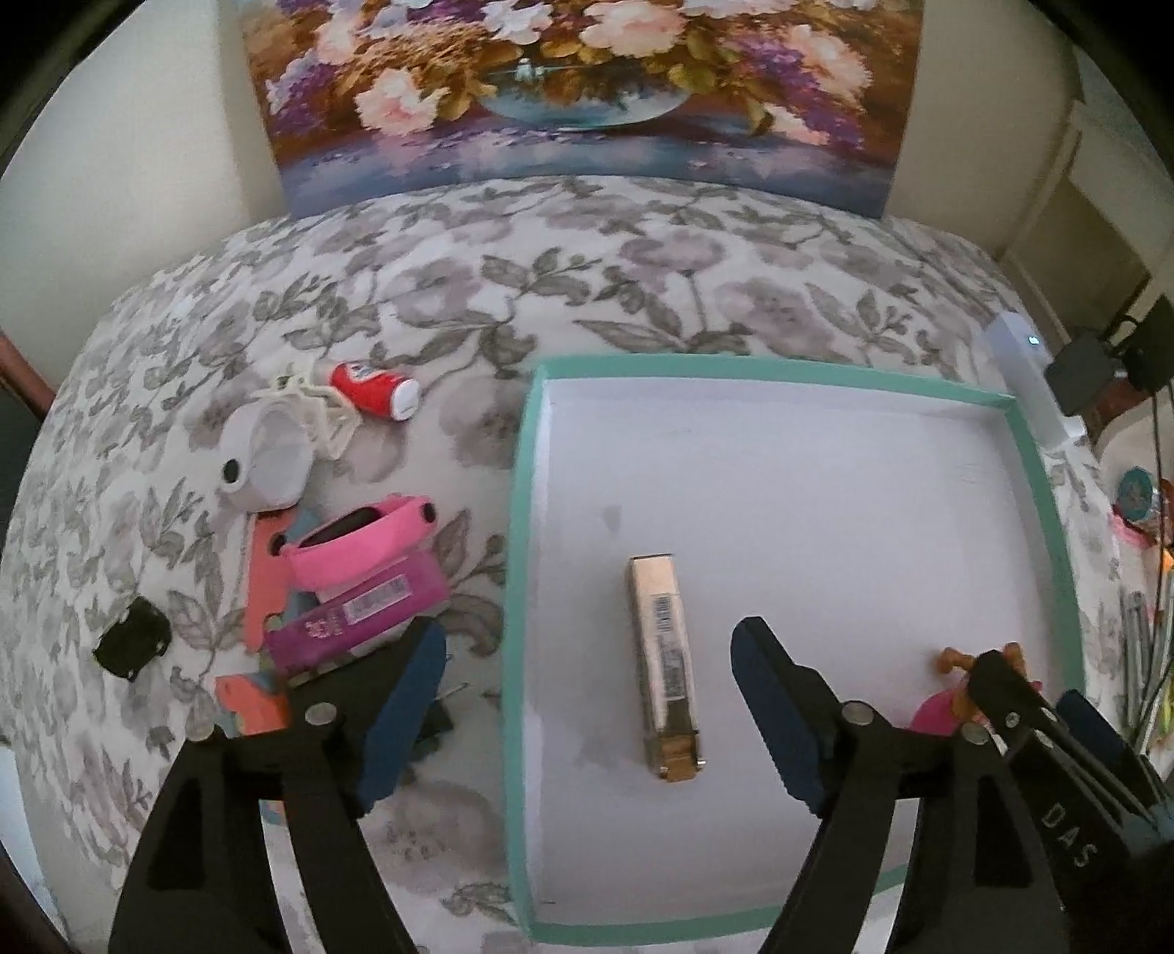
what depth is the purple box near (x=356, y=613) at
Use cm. About 14.2 cm.
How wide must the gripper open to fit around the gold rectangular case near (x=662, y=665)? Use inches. The gold rectangular case near (x=662, y=665): about 0.7 in.
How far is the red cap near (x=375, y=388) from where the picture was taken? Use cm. About 20.3 cm from the camera.
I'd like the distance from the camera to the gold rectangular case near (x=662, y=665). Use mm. It's 146 mm away.
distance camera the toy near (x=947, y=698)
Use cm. Roughly 12.2 cm from the viewpoint.
